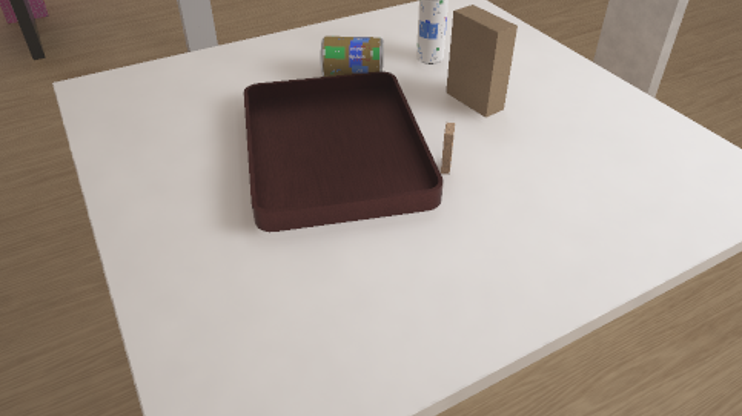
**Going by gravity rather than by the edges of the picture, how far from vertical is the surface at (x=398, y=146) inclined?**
90°.

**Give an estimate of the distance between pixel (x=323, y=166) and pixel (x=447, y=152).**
18.6 centimeters.

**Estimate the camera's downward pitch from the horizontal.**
42°.

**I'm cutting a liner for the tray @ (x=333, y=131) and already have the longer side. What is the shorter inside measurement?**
25.0 centimeters.

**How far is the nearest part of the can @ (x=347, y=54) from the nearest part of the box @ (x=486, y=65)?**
11.8 centimeters.

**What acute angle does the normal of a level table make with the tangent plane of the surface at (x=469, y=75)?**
0°.

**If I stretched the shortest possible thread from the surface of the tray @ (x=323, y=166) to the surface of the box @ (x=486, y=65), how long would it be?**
8.9 centimeters.

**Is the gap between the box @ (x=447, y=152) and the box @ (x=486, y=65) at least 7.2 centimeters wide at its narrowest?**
Yes.

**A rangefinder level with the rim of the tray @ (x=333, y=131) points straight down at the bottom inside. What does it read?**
2.8 centimeters.

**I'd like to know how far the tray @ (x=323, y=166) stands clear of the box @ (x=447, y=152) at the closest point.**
1.4 centimeters.

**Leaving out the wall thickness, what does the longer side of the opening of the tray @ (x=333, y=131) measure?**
32.4 centimeters.

